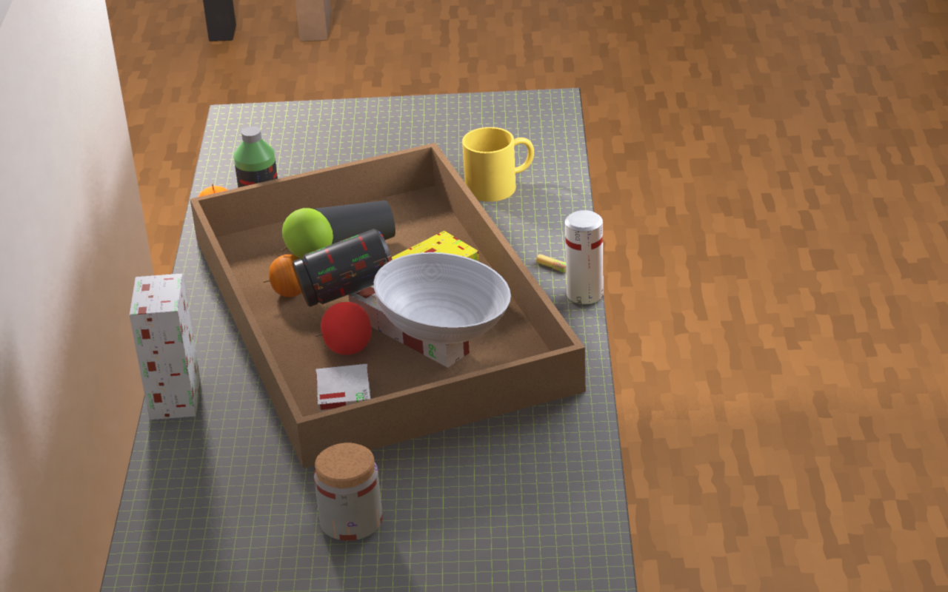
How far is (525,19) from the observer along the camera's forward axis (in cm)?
478.3

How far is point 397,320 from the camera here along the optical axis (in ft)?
8.14

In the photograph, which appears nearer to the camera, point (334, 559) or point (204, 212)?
point (334, 559)

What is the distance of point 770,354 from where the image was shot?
3551 mm

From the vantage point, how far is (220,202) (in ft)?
9.31

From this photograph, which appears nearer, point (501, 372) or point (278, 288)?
point (501, 372)

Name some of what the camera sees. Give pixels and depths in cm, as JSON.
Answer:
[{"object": "jar", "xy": [341, 267], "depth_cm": 258.8}, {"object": "mug", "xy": [492, 163], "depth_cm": 288.1}]

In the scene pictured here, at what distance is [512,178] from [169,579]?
961 mm

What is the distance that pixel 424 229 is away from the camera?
9.380 ft

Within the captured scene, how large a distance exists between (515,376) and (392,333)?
0.25m

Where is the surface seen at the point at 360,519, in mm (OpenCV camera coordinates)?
(-139, 274, 2261)

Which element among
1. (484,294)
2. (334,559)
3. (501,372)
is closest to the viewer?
(334,559)

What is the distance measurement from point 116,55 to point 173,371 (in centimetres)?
243.4

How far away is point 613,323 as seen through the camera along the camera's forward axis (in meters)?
3.66

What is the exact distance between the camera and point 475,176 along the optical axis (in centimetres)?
290.1

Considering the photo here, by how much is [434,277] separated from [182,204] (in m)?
1.62

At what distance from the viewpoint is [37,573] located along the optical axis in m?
2.53

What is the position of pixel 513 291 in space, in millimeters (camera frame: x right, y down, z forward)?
(58, -6, 2683)
